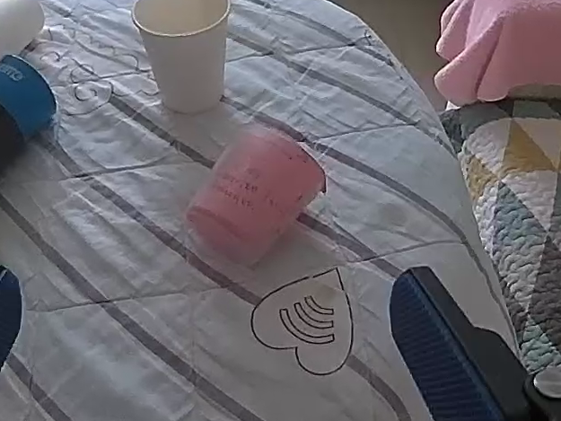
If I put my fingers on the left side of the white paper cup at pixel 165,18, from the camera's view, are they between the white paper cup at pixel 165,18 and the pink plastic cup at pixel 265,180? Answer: no
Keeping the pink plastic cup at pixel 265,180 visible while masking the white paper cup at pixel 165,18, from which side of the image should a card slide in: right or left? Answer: left
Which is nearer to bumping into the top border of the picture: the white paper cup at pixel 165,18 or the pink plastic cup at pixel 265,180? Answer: the white paper cup
